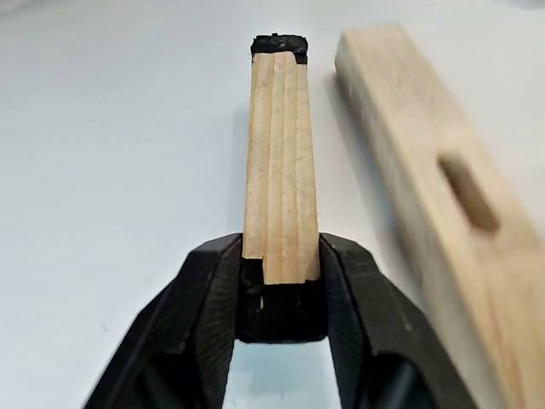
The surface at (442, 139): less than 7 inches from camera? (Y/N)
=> Y
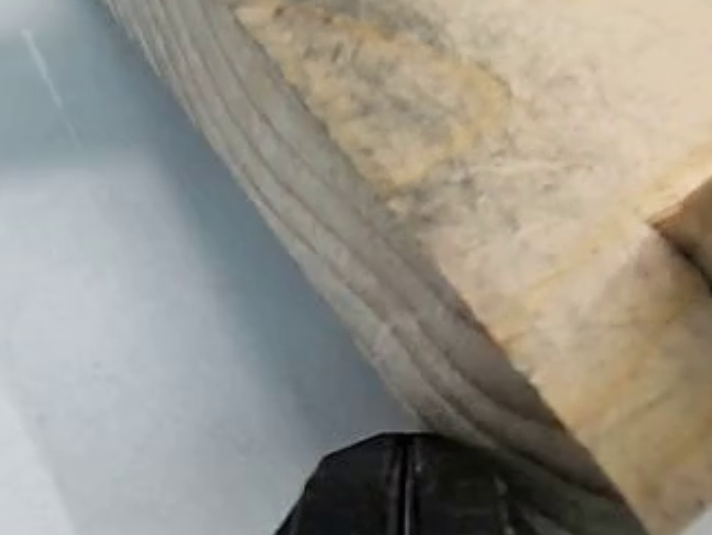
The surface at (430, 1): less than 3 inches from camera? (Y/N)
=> N
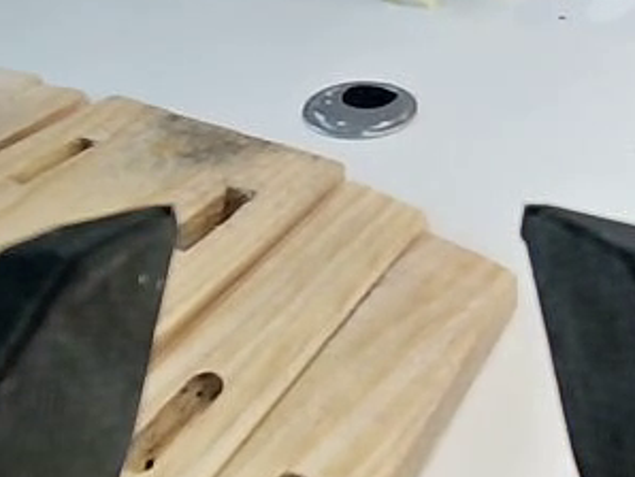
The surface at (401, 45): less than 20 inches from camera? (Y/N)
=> Y
